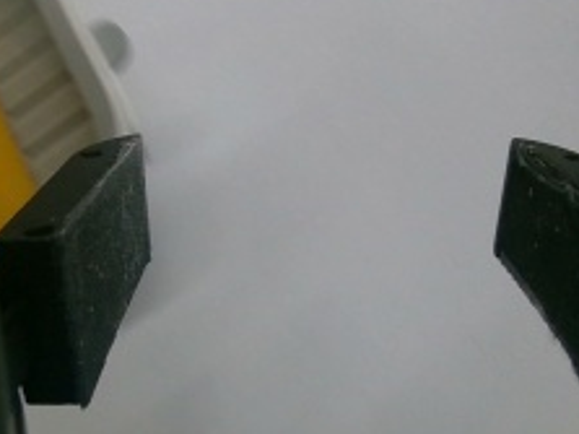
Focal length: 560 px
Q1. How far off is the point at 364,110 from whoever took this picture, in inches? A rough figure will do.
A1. ~10 inches

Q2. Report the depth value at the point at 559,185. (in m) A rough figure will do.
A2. ~0.09 meters

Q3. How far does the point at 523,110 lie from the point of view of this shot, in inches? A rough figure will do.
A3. ~10 inches

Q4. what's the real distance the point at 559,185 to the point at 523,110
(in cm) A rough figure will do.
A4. ~20 centimeters

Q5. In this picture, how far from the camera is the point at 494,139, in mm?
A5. ~256 millimeters

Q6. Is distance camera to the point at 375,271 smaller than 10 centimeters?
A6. no

